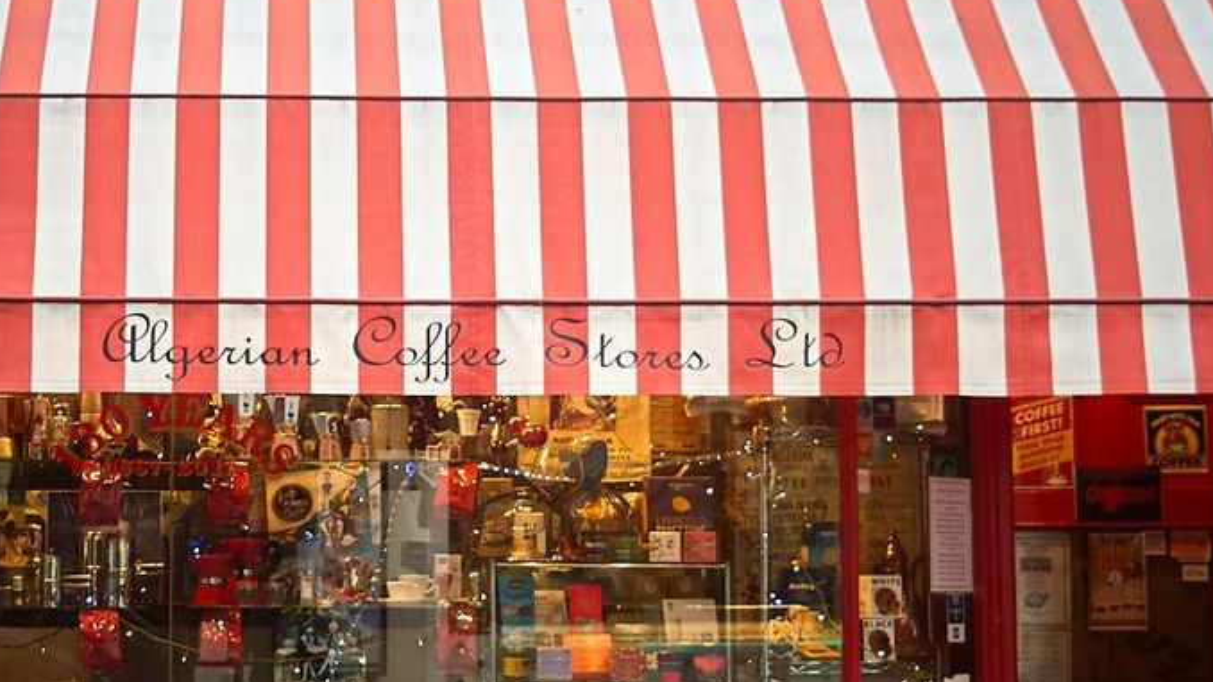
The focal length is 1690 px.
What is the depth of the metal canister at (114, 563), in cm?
702.0
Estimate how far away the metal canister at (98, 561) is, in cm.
702.3
